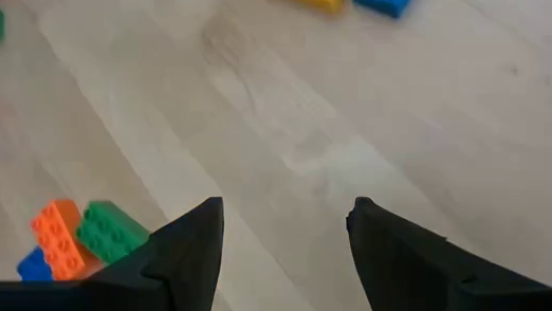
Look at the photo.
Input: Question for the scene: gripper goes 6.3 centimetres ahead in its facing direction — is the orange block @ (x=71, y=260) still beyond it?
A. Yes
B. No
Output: A
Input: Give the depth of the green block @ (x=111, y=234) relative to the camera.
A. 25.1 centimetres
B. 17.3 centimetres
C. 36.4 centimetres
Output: A
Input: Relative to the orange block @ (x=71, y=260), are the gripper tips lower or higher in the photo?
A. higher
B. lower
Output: A
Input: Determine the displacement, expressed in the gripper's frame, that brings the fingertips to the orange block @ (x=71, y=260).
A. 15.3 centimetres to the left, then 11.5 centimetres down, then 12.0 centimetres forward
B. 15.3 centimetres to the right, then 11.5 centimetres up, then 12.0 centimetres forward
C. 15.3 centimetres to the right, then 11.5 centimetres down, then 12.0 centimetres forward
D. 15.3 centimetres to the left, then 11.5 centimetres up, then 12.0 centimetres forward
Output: A
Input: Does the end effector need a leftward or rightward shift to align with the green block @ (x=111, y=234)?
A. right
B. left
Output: B
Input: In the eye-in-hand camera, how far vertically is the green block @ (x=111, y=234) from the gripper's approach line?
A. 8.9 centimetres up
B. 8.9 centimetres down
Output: B
